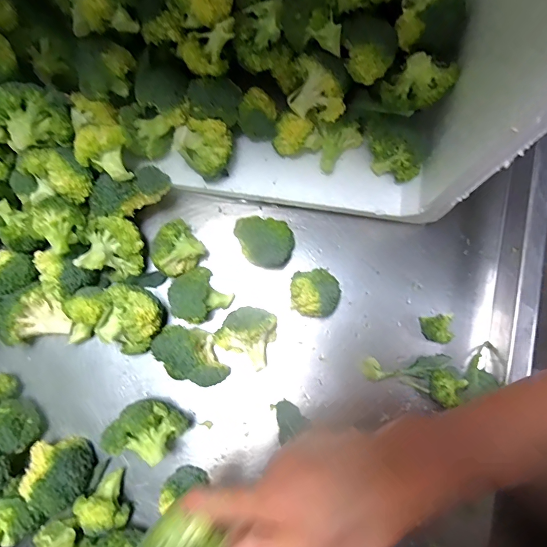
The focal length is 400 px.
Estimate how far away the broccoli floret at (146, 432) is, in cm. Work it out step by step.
Edge pixels: (163, 400), (116, 455)
Physical size ≈ 6.8 cm
Apparent size = √((163 − 116)² + (455 − 400)²) = 72 px
Distance from the camera = focal length × physical size / apparent size = 400 × 6.8 / 72 = 37.8 cm
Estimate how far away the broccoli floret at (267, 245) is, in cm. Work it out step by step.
Edge pixels: (234, 234), (293, 235)
Physical size ≈ 6.1 cm
Apparent size = √((293 − 234)² + (235 − 234)²) = 59 px
Distance from the camera = focal length × physical size / apparent size = 400 × 6.1 / 59 = 41.4 cm
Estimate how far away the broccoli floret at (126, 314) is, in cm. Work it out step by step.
Edge pixels: (104, 291), (164, 325)
Physical size ≈ 6.7 cm
Apparent size = √((164 − 104)² + (325 − 291)²) = 69 px
Distance from the camera = focal length × physical size / apparent size = 400 × 6.7 / 69 = 38.8 cm
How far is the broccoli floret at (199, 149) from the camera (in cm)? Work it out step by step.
Edge pixels: (206, 118), (206, 180)
Physical size ≈ 6.1 cm
Apparent size = 180 − 118 = 62 px
Distance from the camera = focal length × physical size / apparent size = 400 × 6.1 / 62 = 39.4 cm
